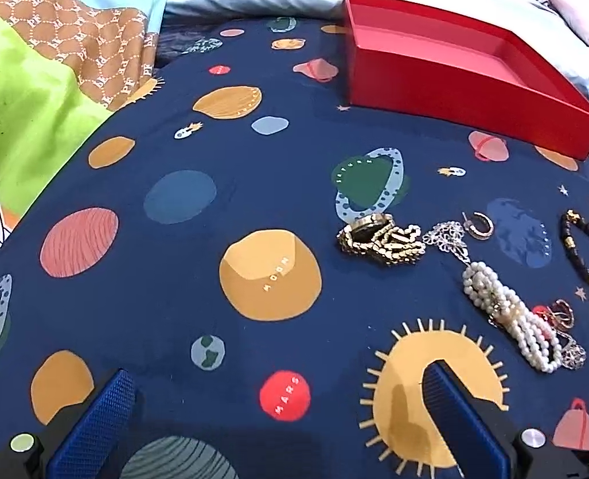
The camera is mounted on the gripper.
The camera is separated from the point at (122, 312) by fourteen centimetres.
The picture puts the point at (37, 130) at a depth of twenty-three centimetres.
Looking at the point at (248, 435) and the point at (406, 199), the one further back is the point at (406, 199).
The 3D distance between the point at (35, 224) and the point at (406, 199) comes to twenty-two centimetres.
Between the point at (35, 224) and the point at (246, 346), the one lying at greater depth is the point at (35, 224).
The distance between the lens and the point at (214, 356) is thirteen centimetres.
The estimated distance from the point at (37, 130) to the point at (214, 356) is twenty-six centimetres.
